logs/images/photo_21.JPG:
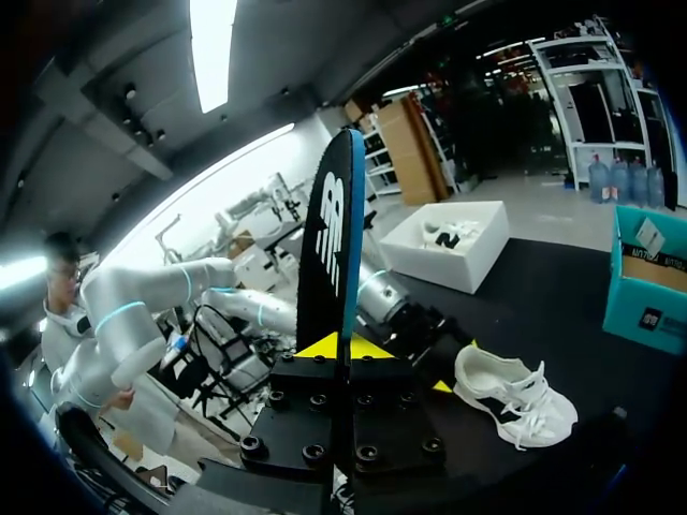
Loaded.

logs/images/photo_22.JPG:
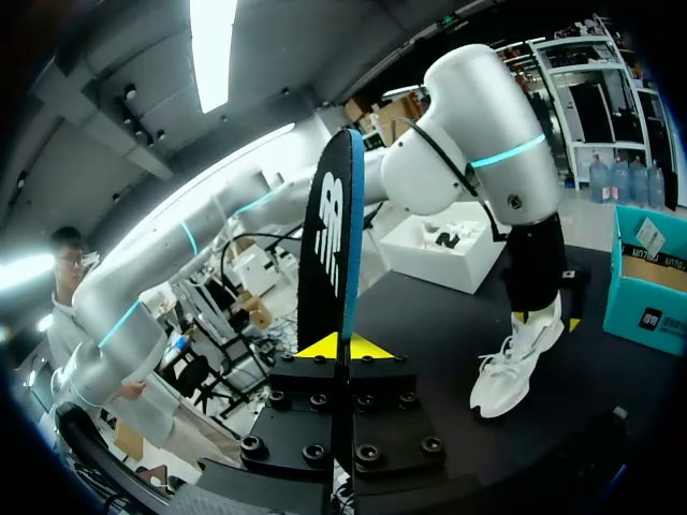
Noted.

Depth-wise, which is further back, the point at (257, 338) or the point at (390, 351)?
The point at (257, 338).
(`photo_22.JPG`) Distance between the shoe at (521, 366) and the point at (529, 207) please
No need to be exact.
Straight line: 1 foot.
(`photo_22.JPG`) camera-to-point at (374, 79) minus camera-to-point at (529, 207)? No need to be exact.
My estimate is 12 feet.
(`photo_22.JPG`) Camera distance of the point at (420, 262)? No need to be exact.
Around 2 feet.
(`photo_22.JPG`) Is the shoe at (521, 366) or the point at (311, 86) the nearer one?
The shoe at (521, 366), I think.
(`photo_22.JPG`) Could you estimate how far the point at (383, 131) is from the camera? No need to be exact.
Maybe 11 feet.
